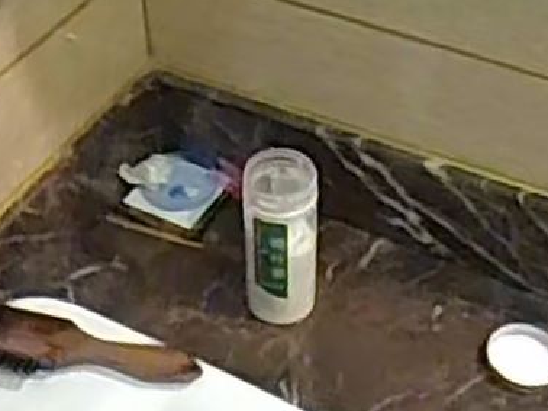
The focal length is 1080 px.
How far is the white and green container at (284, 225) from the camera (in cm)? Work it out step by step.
Endpoints: (280, 147), (280, 325)
Real span ~ 14.6 cm
Apparent span = 325 - 147 = 178 px
Distance = focal length * real span / apparent span = 1080 * 14.6 / 178 = 88.6 cm
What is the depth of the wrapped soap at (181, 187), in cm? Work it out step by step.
Endpoints: (120, 164), (216, 203)
Real span ~ 9.8 cm
Apparent span = sqrt((216 - 120)**2 + (203 - 164)**2) = 104 px
Distance = focal length * real span / apparent span = 1080 * 9.8 / 104 = 101.8 cm
